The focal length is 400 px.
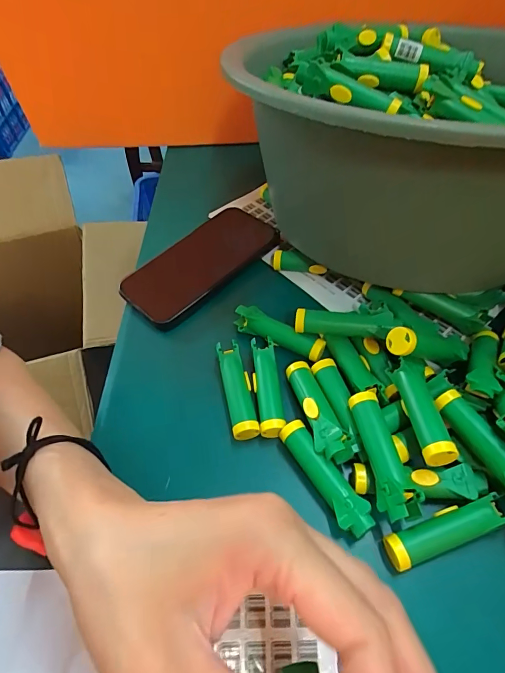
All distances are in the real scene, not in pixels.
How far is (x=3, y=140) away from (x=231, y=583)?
252.8 centimetres

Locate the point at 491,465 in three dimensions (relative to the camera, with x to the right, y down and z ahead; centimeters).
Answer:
(14.6, 7.9, 24.1)

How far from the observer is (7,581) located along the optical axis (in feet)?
0.81

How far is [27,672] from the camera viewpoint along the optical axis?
0.726 ft

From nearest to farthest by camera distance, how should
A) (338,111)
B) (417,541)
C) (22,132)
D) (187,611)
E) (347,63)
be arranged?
(187,611) → (338,111) → (417,541) → (347,63) → (22,132)

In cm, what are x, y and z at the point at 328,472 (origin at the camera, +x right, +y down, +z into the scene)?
(4.9, 8.8, 25.7)

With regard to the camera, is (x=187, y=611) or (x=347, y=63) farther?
(x=347, y=63)

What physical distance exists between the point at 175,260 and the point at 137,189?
3.551 feet

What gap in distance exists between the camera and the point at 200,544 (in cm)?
13.0

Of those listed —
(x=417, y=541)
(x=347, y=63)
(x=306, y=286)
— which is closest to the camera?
(x=417, y=541)

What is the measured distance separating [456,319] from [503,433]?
11.2 centimetres

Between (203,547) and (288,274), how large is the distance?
29.7 cm

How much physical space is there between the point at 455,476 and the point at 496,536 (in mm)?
46

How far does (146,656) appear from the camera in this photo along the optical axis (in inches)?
4.44

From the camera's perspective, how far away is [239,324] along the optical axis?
34.6 centimetres

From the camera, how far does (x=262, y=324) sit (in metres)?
0.34

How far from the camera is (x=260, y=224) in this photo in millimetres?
432

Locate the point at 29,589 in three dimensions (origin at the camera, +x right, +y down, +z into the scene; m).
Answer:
(-0.138, 0.156, 0.245)

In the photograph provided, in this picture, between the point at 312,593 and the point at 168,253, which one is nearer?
the point at 312,593

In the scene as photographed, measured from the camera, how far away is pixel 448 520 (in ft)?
0.78

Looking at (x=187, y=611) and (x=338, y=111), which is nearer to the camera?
(x=187, y=611)

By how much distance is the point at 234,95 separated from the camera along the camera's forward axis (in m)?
0.34

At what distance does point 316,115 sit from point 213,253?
20.6 centimetres
